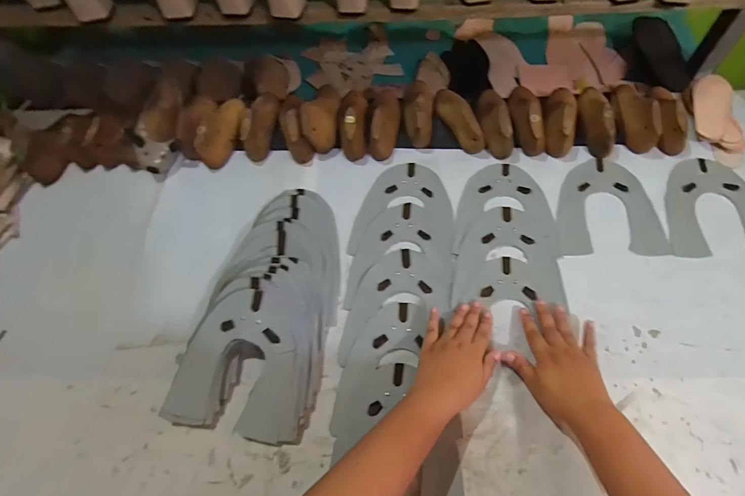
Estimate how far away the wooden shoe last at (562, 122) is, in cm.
61.6
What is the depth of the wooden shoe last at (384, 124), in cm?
62.1
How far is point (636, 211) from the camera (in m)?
0.566
